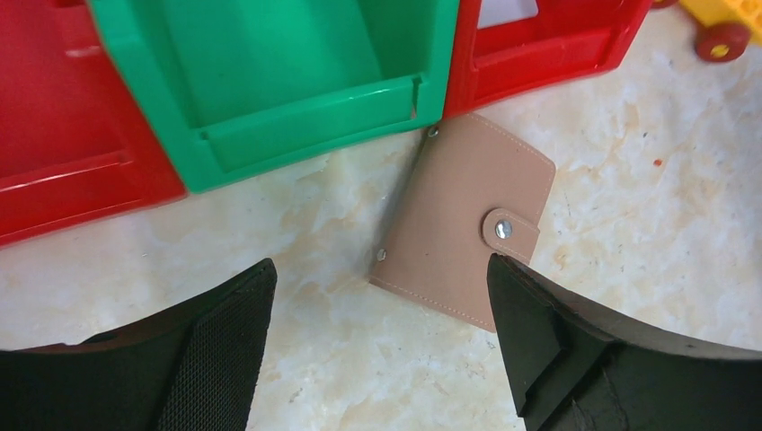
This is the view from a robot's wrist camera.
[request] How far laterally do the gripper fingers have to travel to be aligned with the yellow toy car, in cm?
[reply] right: 23.5cm
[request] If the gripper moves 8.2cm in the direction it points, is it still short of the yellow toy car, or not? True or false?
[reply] true
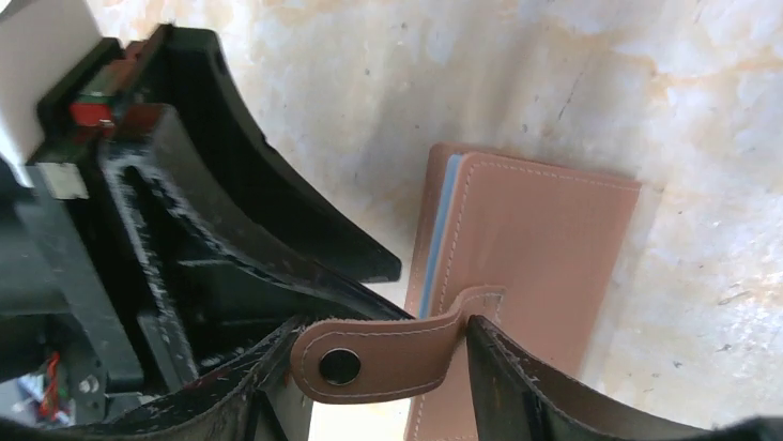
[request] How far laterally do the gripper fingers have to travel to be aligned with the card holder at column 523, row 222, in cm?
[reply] right: 4.1cm
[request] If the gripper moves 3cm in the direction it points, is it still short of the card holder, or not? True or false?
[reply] false
